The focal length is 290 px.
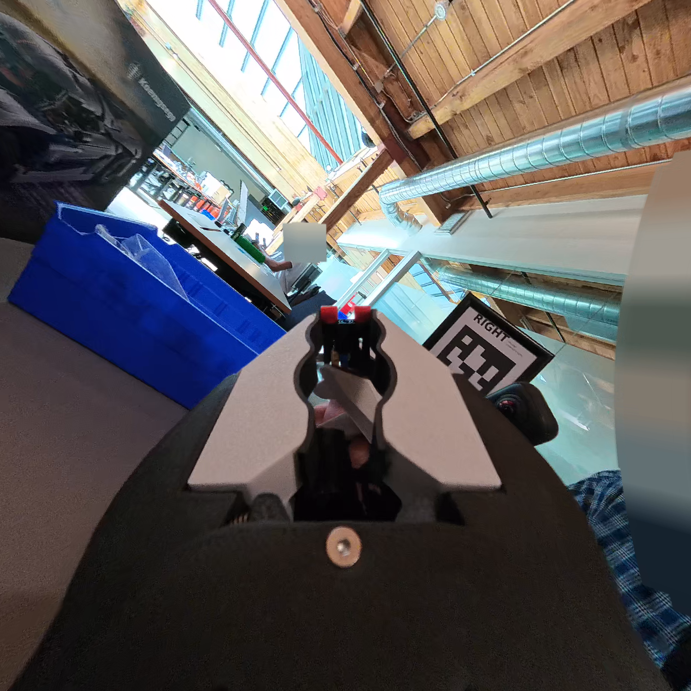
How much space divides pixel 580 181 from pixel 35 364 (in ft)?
12.707

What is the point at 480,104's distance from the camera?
2.999 metres

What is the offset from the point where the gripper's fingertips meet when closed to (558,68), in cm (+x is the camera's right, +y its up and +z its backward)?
(166.4, 215.0, -211.8)

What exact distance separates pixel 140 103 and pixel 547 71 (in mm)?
3347

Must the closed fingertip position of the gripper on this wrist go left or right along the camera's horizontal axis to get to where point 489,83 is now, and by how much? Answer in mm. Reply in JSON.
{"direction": "right", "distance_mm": 1212}

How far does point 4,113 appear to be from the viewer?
251 millimetres

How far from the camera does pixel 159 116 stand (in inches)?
14.39

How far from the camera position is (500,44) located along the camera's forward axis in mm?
2429

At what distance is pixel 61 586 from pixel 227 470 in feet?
0.551

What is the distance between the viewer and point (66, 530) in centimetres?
16.3

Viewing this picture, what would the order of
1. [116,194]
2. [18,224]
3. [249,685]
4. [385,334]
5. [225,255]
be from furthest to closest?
1. [225,255]
2. [116,194]
3. [18,224]
4. [385,334]
5. [249,685]

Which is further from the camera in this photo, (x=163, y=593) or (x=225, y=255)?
(x=225, y=255)

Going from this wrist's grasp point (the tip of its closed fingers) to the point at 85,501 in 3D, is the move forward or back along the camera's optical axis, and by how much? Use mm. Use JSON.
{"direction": "forward", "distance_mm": 30}

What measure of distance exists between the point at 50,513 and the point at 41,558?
0.024 meters

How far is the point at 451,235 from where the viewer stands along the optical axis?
397.5cm

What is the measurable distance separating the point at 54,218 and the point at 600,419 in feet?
12.684

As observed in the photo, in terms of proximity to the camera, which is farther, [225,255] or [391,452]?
[225,255]

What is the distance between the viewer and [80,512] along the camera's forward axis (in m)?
0.175

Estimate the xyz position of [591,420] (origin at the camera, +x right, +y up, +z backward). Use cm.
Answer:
(244.1, -74.6, -288.1)

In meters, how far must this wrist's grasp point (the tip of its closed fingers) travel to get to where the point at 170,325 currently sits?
0.218

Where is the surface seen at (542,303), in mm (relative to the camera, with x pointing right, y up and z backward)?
(2202, 464, -3234)

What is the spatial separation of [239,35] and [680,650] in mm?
6751

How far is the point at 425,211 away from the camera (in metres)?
4.263

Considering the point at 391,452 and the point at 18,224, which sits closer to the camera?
the point at 391,452

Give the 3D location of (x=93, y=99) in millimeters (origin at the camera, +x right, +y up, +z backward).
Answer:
(-256, 250, -294)

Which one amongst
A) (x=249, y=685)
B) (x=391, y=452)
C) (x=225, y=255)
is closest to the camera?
(x=249, y=685)

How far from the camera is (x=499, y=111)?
9.540 ft
